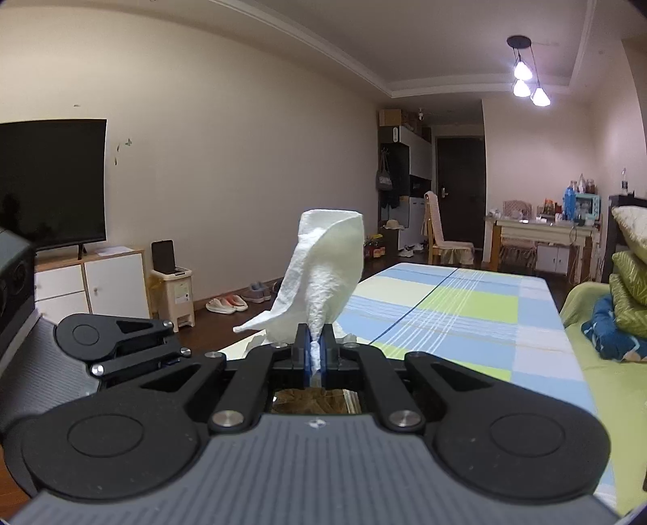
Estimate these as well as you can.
How much farther off is pixel (188, 79) than pixel (128, 273) in feet? Answer: Looks like 1.4 ft.
Tell me how far into the scene pixel (164, 156) sits, measured from the camera. In feet, please. Answer: Its depth is about 6.6 ft.
what is distance of pixel (114, 101) to the camera
In feet, please. Answer: Its depth is about 5.3 ft.
Guess how far pixel (360, 161) is from the lens. In feet, please. Answer: About 13.6 ft.
the camera and pixel (339, 383) more than 0.5 ft apart? Yes or no? Answer: No
So how far is pixel (360, 161) from pixel (357, 32) in feet? Answer: Somewhere around 6.1 ft.
what is distance between pixel (164, 156) and pixel (339, 383)
In feet, please. Answer: Roughly 7.9 ft.
